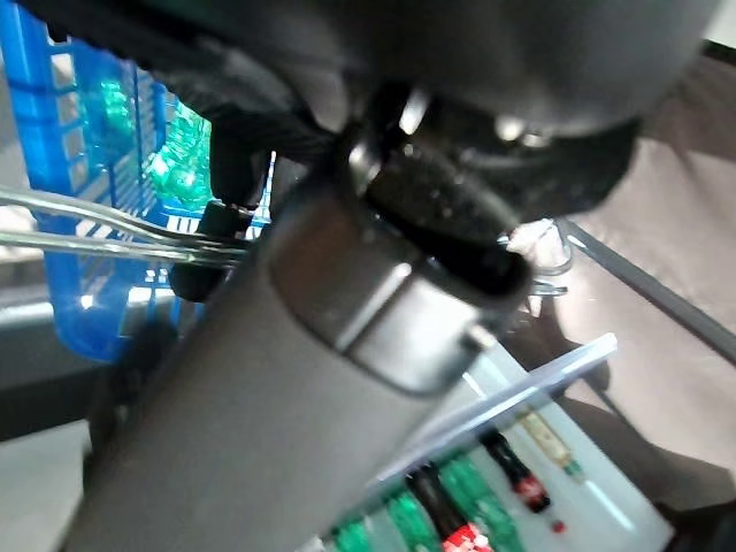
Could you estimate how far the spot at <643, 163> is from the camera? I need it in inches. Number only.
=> 35.6
